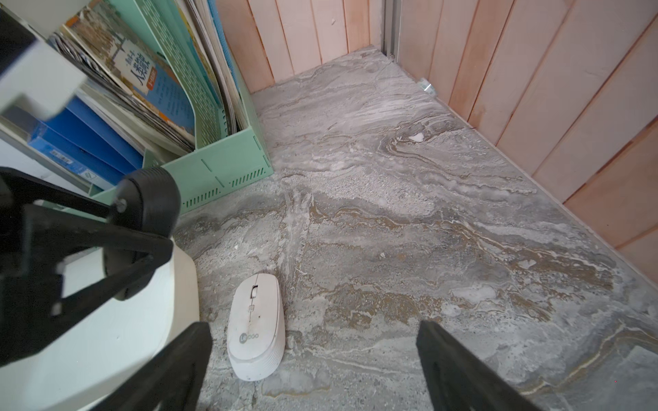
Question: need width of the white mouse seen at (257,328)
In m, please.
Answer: 0.06 m.

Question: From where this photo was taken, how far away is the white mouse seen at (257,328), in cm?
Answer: 24 cm.

